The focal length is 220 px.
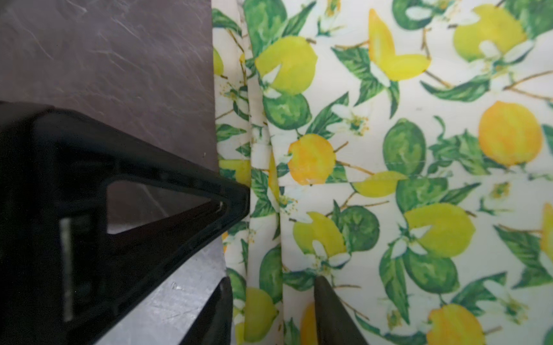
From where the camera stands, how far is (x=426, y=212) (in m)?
0.10

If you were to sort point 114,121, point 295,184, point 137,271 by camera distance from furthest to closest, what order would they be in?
point 114,121 → point 295,184 → point 137,271

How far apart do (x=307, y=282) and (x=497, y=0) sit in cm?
13.1

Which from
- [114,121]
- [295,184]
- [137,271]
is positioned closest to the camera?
[137,271]

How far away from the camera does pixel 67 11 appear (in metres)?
0.14

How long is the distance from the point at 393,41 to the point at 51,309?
0.14 meters

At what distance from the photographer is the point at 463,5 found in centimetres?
8.3

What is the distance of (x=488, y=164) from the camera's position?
89 millimetres

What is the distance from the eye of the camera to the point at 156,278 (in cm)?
8.2

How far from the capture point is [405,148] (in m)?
0.10

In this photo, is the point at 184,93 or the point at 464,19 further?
the point at 184,93

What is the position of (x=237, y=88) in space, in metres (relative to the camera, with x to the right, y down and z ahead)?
(-0.020, -0.041, 0.112)

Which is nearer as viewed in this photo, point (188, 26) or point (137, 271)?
point (137, 271)

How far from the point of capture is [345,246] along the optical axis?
10.1cm

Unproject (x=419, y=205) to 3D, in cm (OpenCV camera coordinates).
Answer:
(6.2, 1.3, 9.6)

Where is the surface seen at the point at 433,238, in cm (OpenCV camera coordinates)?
(6.7, 2.6, 9.5)

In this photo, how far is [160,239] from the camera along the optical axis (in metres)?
0.09

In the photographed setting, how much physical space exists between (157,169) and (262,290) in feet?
0.23

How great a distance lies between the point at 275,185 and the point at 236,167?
22 mm

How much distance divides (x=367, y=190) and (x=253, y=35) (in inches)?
3.14

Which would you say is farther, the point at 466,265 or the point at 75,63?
the point at 75,63

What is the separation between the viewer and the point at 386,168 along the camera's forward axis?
9.7cm

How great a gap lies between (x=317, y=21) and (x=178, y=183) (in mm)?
81
